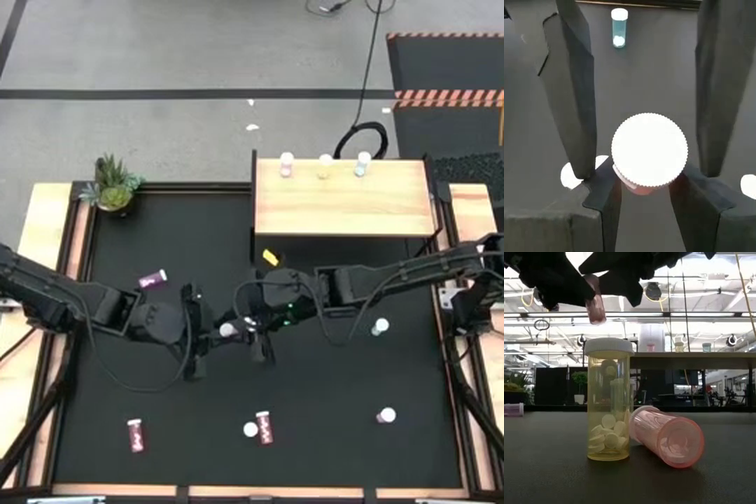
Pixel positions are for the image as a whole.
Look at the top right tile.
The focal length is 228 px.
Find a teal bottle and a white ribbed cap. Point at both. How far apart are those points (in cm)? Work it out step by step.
Teal bottle: at (619, 27), depth ≈ 39.2 cm
White ribbed cap: at (649, 150), depth ≈ 7.9 cm
Gap in the image plane ≈ 18.3 cm
Depth gap = 39.2 − 7.9 = 31.3 cm
Distance = √(gap in the image plane² + depth gap²) = √(18.3² + 31.3²) = 36.3 cm
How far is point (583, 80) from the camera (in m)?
0.078
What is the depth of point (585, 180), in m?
0.078
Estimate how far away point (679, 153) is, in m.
0.078
